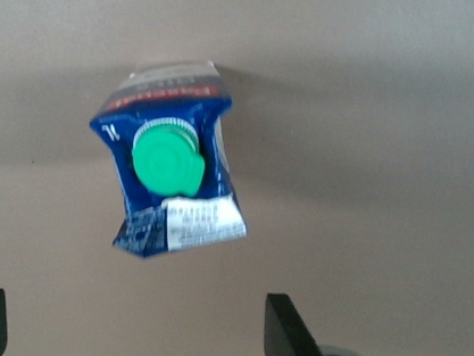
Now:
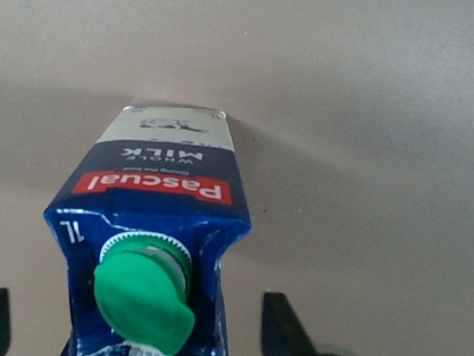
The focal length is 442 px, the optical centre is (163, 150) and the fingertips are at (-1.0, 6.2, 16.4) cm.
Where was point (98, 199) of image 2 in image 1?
[124, 109]
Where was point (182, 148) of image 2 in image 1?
[179, 79]
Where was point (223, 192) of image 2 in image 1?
[211, 90]
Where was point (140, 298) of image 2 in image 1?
[166, 161]
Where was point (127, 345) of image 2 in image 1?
[165, 207]
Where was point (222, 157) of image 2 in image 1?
[210, 79]
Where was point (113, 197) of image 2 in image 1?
[134, 106]
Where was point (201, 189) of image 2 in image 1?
[195, 91]
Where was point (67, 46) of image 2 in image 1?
[73, 35]
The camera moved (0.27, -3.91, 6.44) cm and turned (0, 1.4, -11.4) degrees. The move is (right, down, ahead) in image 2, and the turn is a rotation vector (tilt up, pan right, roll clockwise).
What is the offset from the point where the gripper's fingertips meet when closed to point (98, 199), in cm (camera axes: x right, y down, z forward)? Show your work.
Same point in image 1: (124, 109)
Lens distortion: small
With the camera's turn undone = (124, 109) rotated by (0, -1.4, 11.4) degrees = (122, 101)
Disparity in y = 101 - 199 = -98 px
Pixels from centre = 101 - 150 = -49 px
Depth = (focal length * move down - pixels from centre * move ahead) / disparity = (442 * (-3.91) - (-49) * 6.44) / (-98) = (-1728.22 - (-315.56)) / (-98) = -1412.66 / (-98) = 14.4 cm
Right of the camera = (x - centre x) * depth / focal length = (98 - 163) * 14.4 / 442 = -2.1 cm
Down from the camera = (y - centre y) * depth / focal length = (199 - 150) * 14.4 / 442 = 1.6 cm
Offset = (right, down, depth) - fingertips = (-2.1, 1.6, 14.4) - (-1.0, 6.2, 16.4) = (-1.1, -4.6, -2.0) cm
Would the fingertips close on that exact spot? no
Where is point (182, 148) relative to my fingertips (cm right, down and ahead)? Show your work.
Same point in image 1: (179, 79)
Lens distortion: small
With the camera's turn undone = (179, 79) rotated by (0, -1.4, 11.4) degrees = (182, 83)
Disparity in y = 83 - 148 = -65 px
Pixels from centre = 83 - 150 = -67 px
Depth = (focal length * move down - pixels from centre * move ahead) / disparity = (442 * (-3.91) - (-67) * 6.44) / (-65) = (-1728.22 - (-431.48)) / (-65) = -1296.74 / (-65) = 19.9 cm
Right of the camera = (x - centre x) * depth / focal length = (182 - 163) * 19.9 / 442 = 0.9 cm
Down from the camera = (y - centre y) * depth / focal length = (148 - 150) * 19.9 / 442 = -0.1 cm
Offset = (right, down, depth) - fingertips = (0.9, -0.1, 19.9) - (-1.0, 6.2, 16.4) = (1.9, -6.3, 3.5) cm
Would the fingertips close on that exact spot? no
